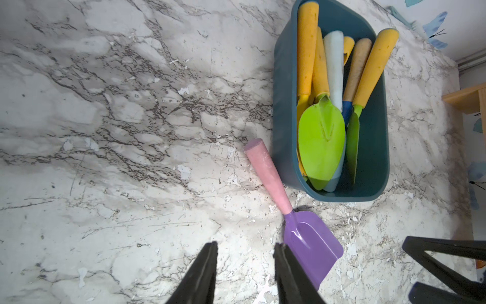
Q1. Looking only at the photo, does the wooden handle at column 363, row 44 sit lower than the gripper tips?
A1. No.

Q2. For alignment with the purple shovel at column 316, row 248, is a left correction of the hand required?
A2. no

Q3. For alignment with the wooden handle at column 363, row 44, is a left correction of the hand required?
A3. no

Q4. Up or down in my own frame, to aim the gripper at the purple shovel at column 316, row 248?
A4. It's down.

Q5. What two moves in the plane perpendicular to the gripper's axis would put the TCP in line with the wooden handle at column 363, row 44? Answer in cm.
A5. It's 17.4cm right and 11.0cm up.

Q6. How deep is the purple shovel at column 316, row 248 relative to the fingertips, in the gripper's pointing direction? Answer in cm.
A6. Estimated 9.1cm.

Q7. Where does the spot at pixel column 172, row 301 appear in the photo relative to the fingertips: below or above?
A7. The spot at pixel column 172, row 301 appears below the fingertips in the photo.

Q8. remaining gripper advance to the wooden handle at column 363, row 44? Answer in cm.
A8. Around 22.8cm forward.

